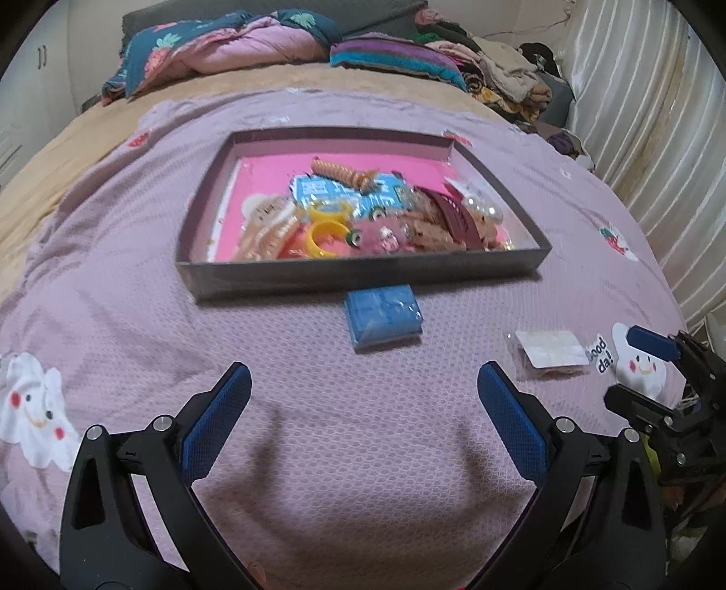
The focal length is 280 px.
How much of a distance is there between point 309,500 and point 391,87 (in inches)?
36.80

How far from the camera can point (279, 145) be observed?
1.002 ft

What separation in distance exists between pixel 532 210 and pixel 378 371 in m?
0.309

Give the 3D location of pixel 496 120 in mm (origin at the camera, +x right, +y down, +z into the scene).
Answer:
(401, -508, 658)

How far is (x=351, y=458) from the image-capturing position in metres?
0.129

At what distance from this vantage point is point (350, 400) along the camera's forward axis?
151 mm

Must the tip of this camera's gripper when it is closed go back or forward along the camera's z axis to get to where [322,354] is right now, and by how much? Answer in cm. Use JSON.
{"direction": "forward", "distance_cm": 3.6}

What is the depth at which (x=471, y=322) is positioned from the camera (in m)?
0.194

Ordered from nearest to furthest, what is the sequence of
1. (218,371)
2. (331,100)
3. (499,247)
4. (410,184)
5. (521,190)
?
(218,371) < (499,247) < (410,184) < (521,190) < (331,100)

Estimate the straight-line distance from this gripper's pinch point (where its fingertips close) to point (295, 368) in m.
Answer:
0.049

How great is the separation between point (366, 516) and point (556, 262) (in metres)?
0.300

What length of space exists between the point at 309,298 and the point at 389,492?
132mm

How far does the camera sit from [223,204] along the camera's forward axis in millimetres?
243

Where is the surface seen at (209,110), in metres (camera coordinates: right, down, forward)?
(-0.294, -0.344, 0.395)

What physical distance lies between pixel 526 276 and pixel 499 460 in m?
0.171

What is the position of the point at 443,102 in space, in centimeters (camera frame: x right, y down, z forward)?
(24.1, -55.5, 67.2)

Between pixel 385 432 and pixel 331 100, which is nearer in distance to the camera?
pixel 385 432

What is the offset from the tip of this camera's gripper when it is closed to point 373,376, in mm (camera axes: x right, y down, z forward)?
(7, 17, 31)

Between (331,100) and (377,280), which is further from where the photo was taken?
(331,100)

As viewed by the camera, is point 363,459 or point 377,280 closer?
point 363,459

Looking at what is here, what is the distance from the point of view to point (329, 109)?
0.432 m

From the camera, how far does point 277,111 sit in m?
0.401

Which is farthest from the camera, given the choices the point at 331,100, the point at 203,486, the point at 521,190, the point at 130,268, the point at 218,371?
the point at 331,100

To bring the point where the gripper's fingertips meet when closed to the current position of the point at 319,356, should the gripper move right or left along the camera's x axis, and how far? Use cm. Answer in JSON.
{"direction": "left", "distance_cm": 2.6}

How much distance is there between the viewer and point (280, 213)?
0.186 m

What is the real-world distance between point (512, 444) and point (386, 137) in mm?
359

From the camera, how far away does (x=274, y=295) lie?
18.4cm
